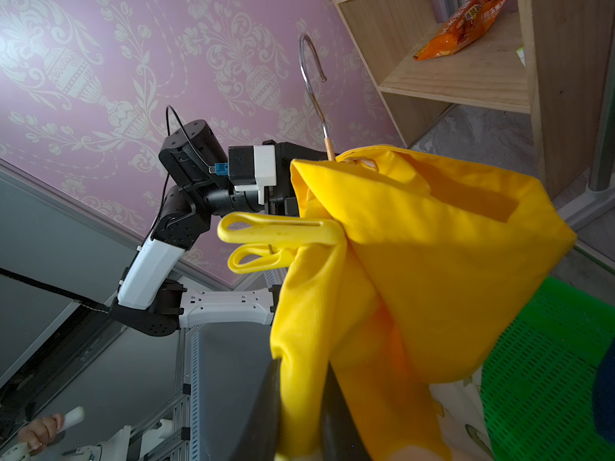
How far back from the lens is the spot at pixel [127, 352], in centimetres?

101.4 centimetres.

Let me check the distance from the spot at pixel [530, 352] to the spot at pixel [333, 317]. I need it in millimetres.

500 millimetres.

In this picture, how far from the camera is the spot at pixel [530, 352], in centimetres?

42.4 centimetres.

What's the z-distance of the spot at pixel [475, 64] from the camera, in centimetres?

50.5 centimetres.

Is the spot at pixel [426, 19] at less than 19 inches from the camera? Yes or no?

No.

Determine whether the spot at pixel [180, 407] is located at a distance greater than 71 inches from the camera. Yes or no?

No.

